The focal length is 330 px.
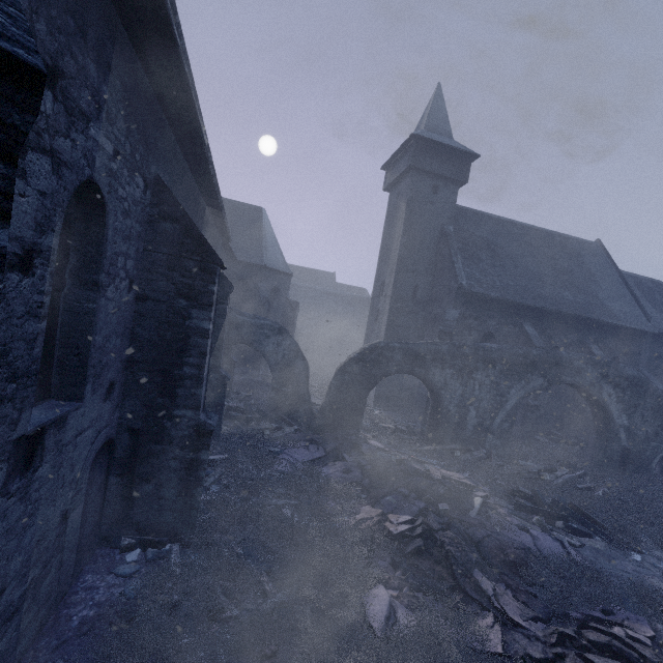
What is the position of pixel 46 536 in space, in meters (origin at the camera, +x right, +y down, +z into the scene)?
(-3.29, 2.36, 3.82)

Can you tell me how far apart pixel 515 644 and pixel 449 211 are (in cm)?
1910

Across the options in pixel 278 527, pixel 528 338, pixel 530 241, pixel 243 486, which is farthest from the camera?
pixel 530 241

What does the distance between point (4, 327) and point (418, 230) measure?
18.8 metres

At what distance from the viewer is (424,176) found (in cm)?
1891

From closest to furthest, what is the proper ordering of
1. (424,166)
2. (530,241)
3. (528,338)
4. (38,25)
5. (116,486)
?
1. (38,25)
2. (116,486)
3. (528,338)
4. (424,166)
5. (530,241)

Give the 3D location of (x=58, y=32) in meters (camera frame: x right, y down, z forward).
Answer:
(-2.25, -2.47, 2.74)

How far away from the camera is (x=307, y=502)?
732cm

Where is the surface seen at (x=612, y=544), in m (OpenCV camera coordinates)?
(6.91, 5.23, 8.14)

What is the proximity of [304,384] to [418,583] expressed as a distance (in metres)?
8.29

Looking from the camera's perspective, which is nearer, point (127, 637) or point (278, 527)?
point (127, 637)

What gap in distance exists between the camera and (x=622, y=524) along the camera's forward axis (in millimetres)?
9039

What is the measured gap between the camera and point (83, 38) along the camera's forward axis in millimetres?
3062

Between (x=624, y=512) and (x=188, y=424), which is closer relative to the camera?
(x=188, y=424)

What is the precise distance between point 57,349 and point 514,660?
703 cm

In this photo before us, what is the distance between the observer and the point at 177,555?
5.32 meters

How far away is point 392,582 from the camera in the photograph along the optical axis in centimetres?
554

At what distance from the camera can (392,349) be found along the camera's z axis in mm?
12320

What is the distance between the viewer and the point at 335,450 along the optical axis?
10500 mm

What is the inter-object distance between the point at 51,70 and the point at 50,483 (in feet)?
13.3

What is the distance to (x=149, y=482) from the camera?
5.65 meters

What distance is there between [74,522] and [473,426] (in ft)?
40.8

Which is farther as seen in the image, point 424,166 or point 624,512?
point 424,166
